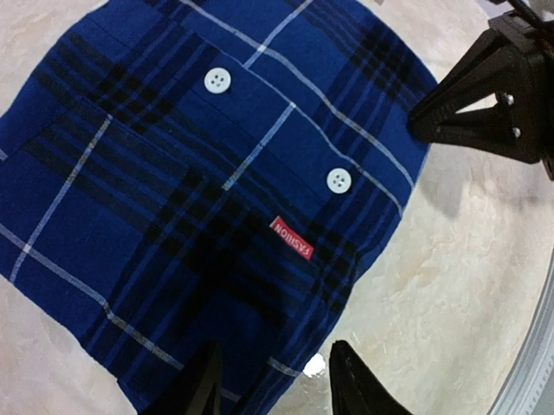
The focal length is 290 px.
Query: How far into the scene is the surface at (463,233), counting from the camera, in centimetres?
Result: 22.4 centimetres
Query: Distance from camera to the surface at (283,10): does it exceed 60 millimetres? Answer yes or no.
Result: Yes
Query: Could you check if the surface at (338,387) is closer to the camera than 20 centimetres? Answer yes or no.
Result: Yes
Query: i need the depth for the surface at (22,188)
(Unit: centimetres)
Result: 9.8 centimetres
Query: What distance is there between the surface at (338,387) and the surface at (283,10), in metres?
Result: 0.178 metres
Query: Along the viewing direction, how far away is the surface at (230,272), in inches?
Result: 4.7 inches
